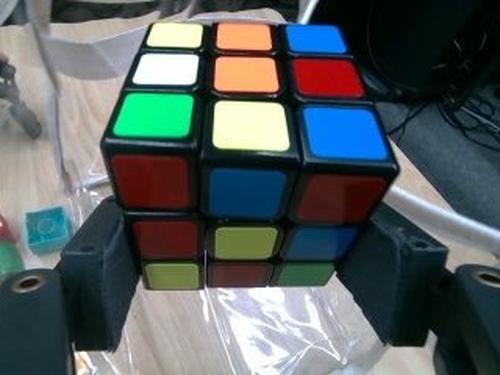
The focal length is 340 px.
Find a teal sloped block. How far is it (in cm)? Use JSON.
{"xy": [47, 224], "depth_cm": 28.7}
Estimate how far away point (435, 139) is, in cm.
148.6
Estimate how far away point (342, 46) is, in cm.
8.1
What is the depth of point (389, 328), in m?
0.070
